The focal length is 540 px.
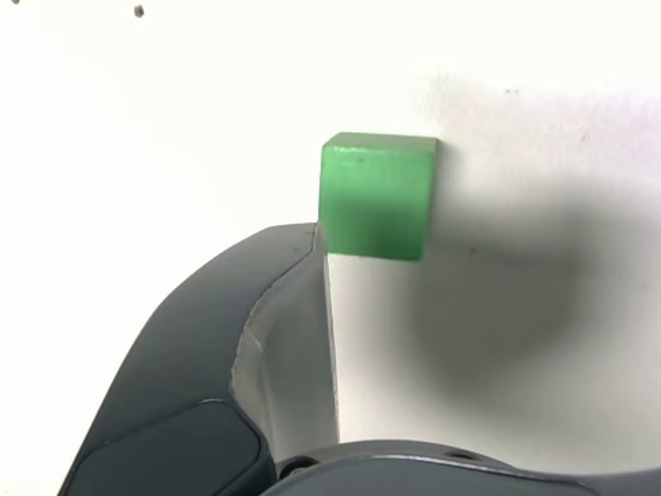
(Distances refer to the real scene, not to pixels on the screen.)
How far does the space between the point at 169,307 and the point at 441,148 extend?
6.22 inches

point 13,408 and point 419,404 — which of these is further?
point 13,408

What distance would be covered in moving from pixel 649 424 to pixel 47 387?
1.038 ft

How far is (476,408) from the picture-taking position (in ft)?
0.85

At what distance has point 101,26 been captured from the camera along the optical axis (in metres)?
0.23

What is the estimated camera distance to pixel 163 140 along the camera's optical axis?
0.24 meters

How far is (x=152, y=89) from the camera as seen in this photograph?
0.773 feet

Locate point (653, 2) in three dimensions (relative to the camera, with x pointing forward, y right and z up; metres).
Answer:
(0.194, 0.113, 0.086)

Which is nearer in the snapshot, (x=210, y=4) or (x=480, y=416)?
(x=210, y=4)

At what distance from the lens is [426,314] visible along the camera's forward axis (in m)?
0.25

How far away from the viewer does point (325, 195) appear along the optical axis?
0.645 feet

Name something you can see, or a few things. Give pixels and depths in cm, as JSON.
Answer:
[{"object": "green cube", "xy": [380, 195], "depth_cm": 19.3}]

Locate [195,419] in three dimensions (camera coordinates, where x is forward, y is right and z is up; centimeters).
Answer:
(7.1, -1.8, -2.3)

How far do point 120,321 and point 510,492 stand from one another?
0.26m

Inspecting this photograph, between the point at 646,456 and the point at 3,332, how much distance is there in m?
0.34

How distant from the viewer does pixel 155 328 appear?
0.289 ft

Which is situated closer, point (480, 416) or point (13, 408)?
point (480, 416)

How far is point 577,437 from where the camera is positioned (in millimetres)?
254
